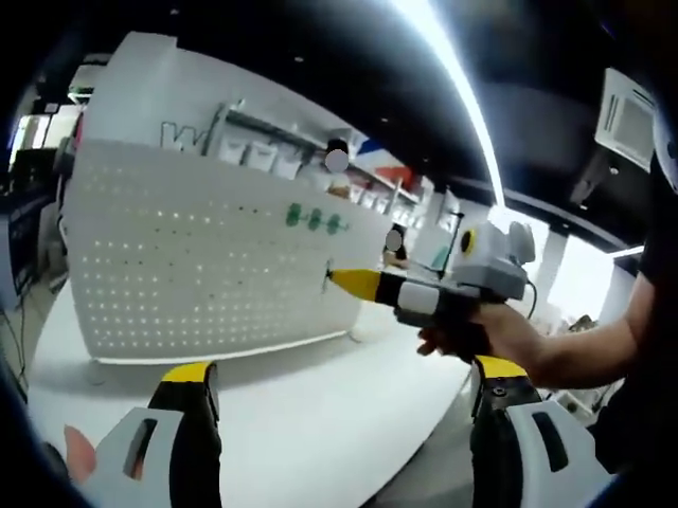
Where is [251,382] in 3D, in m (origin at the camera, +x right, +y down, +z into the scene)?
(-0.175, 0.239, 0.362)

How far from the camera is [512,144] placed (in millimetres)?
2253

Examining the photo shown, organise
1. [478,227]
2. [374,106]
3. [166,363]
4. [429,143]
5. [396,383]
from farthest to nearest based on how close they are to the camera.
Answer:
1. [429,143]
2. [374,106]
3. [396,383]
4. [166,363]
5. [478,227]

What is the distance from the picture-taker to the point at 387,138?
11.523 feet

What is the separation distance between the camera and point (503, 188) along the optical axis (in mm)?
3736

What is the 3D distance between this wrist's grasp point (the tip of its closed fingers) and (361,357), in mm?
497

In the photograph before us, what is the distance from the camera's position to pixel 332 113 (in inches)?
114.55

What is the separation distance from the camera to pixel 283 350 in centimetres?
49.6

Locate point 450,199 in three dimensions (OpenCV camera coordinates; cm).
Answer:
(110.6, -60.5, 205.6)

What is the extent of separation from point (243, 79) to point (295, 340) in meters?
2.955

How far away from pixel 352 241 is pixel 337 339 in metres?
0.291

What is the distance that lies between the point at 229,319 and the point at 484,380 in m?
0.412

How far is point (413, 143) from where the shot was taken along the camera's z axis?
11.404ft

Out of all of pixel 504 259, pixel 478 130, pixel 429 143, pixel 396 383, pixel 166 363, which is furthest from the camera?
pixel 429 143

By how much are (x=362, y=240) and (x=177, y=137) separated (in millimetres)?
2579

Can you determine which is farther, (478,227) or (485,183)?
(485,183)

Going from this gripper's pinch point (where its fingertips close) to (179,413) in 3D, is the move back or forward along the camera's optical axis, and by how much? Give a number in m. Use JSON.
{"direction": "back", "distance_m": 0.074}

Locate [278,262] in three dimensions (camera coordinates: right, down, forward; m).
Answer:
(-0.120, 0.008, 0.411)

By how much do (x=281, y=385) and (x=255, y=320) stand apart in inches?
5.63

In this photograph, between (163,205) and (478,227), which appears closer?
(478,227)

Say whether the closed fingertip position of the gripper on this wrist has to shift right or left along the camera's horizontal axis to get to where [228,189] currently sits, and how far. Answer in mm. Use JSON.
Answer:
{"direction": "left", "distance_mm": 168}

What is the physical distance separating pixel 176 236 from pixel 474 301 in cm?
36.9

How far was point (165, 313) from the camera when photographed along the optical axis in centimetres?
28.1

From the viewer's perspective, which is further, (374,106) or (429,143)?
(429,143)

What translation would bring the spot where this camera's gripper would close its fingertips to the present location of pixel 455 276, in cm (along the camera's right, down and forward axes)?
(12.0, -3.2, 9.0)

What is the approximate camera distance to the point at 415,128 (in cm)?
299.3

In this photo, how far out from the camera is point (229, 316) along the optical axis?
37.4 cm
